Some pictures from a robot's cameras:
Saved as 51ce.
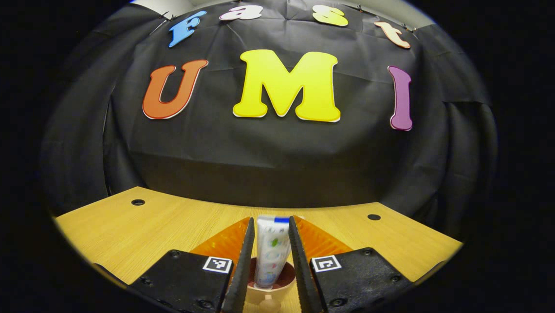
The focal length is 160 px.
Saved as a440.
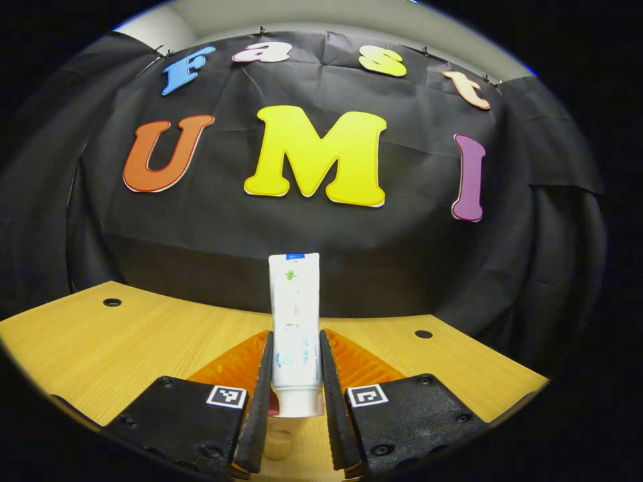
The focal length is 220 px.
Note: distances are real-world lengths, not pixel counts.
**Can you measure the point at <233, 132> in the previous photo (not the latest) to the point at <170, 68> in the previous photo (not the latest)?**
About 44.1 centimeters, straight-line.

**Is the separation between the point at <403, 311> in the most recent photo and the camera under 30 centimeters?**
No.

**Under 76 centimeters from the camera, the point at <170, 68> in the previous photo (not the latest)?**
Yes.

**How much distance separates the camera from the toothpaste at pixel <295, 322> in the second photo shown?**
Depth: 12.1 centimeters.

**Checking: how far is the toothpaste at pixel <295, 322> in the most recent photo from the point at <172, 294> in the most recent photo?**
Approximately 51.8 centimeters.

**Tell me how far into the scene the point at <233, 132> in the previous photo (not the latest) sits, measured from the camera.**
45.2 centimeters.

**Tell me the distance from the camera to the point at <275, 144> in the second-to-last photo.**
That's 46.0 centimeters.

